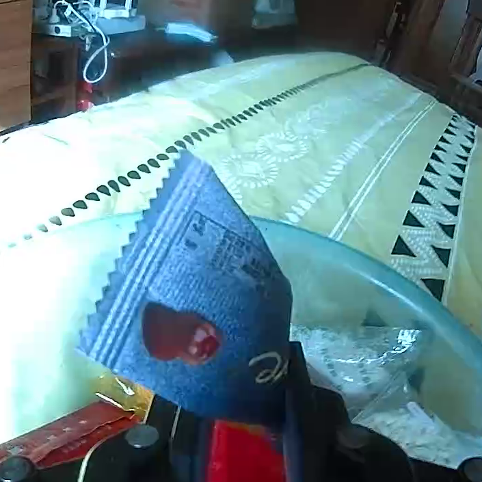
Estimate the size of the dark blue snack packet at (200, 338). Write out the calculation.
Real size ≈ 4.0 cm
Edges: (170, 399), (256, 228)
Size in the image = sqrt((256 - 170)^2 + (399 - 228)^2) = 191 px
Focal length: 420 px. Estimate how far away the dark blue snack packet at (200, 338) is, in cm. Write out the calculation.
Depth = focal length * real size / size in the image = 420 * 4.0 / 191 = 8.8 cm
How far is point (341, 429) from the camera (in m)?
0.079
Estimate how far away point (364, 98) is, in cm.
87.9
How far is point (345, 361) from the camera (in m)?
0.229
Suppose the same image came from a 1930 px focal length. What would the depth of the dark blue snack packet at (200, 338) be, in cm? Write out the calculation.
Depth = focal length * real size / size in the image = 1930 * 4.0 / 191 = 40.4 cm
